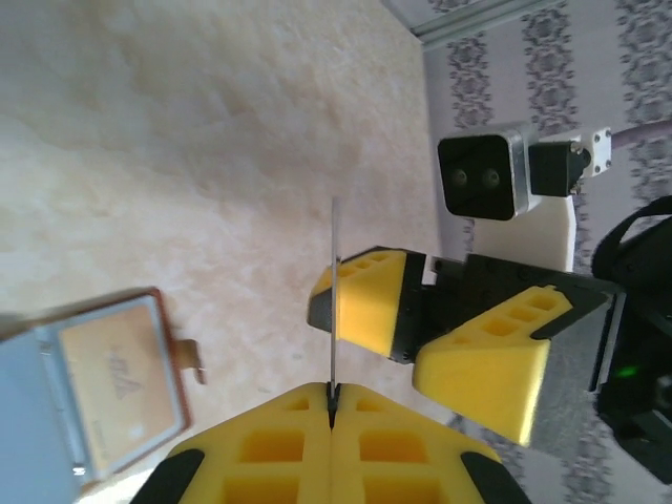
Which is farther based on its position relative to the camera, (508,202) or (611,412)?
(611,412)

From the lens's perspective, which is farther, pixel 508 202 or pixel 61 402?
pixel 61 402

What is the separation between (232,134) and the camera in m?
0.36

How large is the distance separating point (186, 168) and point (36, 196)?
4.24 inches

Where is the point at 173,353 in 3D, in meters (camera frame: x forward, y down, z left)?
(0.289, 0.069, 0.109)

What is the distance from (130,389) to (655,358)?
0.30 meters

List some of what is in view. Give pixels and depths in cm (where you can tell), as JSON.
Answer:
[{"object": "pocket", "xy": [110, 372], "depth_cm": 24.5}, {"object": "card", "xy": [334, 295]}]

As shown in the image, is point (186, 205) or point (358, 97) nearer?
point (186, 205)

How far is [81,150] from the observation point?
0.827 feet

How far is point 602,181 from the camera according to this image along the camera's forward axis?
65.7cm

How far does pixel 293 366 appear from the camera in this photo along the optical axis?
0.40 metres

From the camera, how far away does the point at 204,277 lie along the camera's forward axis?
1.057 ft

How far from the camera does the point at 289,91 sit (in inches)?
16.85

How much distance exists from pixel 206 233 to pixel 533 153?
0.789ft

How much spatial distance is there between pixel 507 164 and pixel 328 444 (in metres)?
0.15

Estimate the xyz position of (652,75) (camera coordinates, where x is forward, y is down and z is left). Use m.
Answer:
(0.619, -0.273, -0.490)

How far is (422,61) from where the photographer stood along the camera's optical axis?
774mm

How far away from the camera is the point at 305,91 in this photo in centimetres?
45.2
